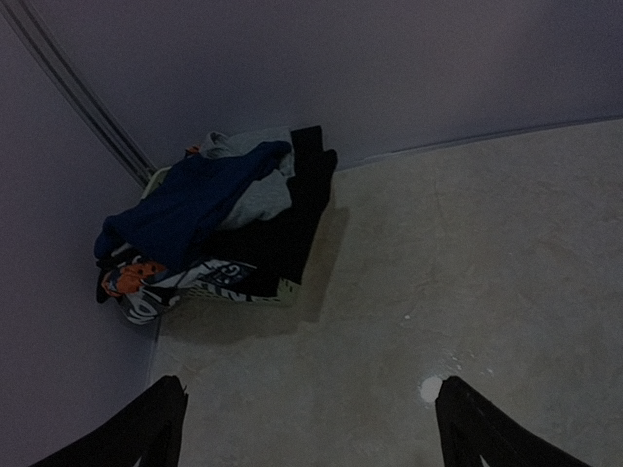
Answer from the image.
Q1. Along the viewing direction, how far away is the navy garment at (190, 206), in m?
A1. ~0.318 m

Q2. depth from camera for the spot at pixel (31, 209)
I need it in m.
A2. ~0.313 m

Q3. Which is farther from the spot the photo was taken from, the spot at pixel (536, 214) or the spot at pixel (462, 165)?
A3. the spot at pixel (462, 165)

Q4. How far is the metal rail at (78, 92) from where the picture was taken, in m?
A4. ~0.386 m

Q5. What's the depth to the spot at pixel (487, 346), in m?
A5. ~0.301 m

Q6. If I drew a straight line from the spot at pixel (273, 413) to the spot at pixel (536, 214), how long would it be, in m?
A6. ~0.406 m

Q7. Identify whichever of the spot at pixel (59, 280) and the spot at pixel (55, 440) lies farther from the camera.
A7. the spot at pixel (59, 280)

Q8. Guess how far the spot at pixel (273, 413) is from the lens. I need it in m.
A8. ~0.332 m

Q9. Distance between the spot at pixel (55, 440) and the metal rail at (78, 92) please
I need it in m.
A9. ~0.475 m

